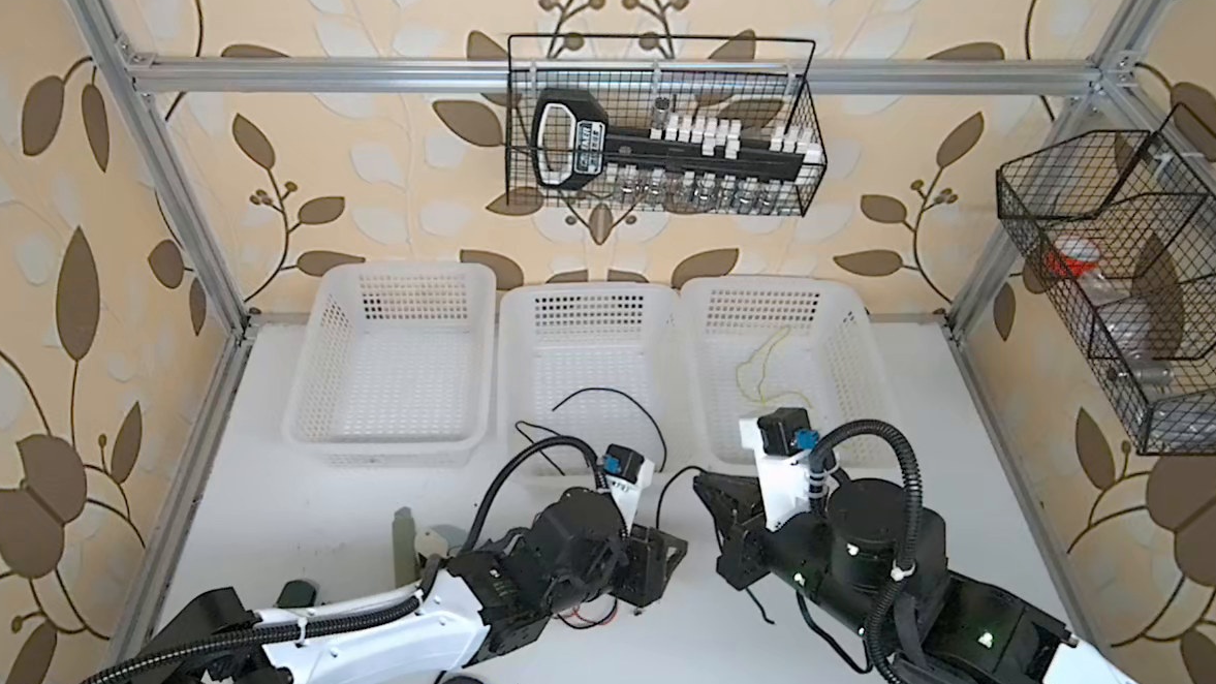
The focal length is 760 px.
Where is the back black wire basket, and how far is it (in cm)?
(596, 124), 83.4 cm
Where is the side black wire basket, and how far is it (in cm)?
(1168, 266), 80.9 cm
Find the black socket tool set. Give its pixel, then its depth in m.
(574, 144), 0.856 m
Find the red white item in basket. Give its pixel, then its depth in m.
(1076, 256), 0.815 m
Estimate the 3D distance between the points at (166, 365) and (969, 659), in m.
1.016
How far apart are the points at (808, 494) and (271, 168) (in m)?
0.848
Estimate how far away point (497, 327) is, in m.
1.077
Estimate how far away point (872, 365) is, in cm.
103.8
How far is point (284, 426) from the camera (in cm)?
97.7
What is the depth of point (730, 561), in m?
0.597
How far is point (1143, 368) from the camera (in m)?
0.736
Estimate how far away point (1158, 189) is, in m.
0.819
